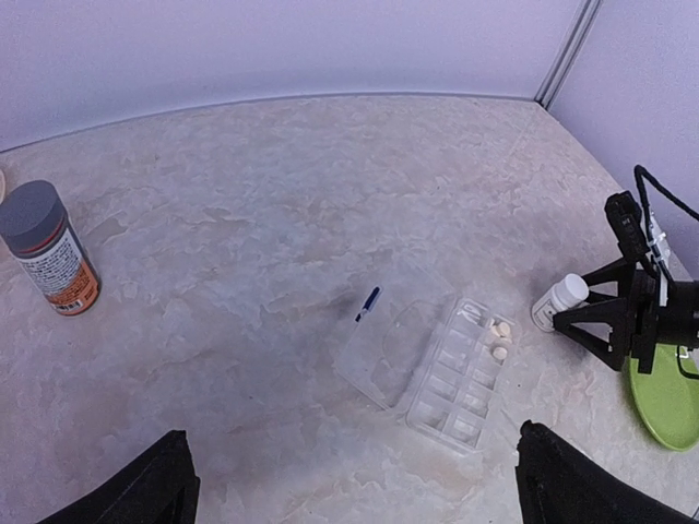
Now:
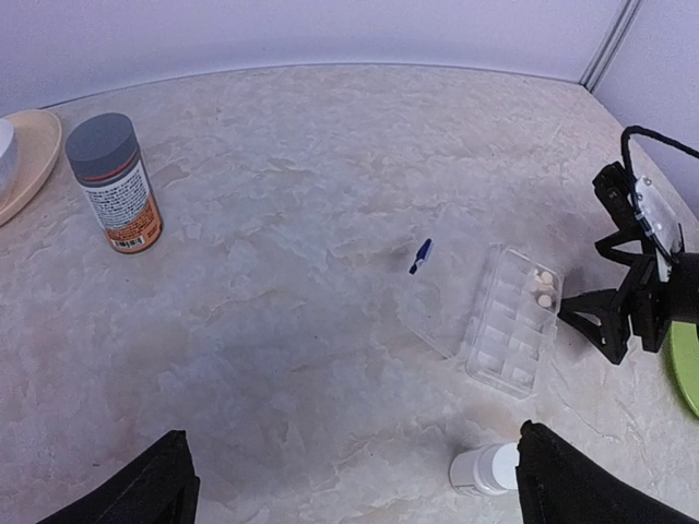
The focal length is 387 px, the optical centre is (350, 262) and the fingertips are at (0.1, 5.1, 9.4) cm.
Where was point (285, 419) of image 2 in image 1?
[224, 481]
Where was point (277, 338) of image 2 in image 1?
[213, 400]
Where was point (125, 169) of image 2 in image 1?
[52, 239]
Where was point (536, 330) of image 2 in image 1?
[488, 385]
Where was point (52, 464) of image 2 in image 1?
out of view
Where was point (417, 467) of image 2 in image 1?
[357, 522]
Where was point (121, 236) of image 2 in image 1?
[59, 300]
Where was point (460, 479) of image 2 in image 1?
out of view
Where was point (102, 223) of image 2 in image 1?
[39, 289]
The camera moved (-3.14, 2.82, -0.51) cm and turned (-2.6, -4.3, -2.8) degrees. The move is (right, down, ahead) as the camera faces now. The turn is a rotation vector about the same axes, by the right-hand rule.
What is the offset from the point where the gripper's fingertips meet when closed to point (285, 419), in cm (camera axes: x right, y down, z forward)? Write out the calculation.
In image 1: (224, 481)
Lens distortion: too large to triangulate
Depth by eye ≈ 23.8 cm
Right of the camera ≈ -4.3 cm
Down from the camera ≈ 10.3 cm
From the fingertips = (right, down, depth) - fingertips = (-4.3, 10.3, 23.8) - (0.1, 5.1, 9.4) = (-4.4, 5.2, 14.4) cm
Would the fingertips close on that exact spot? no
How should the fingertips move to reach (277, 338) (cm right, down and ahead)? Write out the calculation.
In image 1: (213, 400)
Lens distortion: too large to triangulate
Depth by eye ≈ 27.0 cm
Right of the camera ≈ -5.2 cm
Down from the camera ≈ 5.5 cm
From the fingertips = (right, down, depth) - fingertips = (-5.2, 5.5, 27.0) - (0.1, 5.1, 9.4) = (-5.3, 0.4, 17.6) cm
Would the fingertips close on that exact spot? no
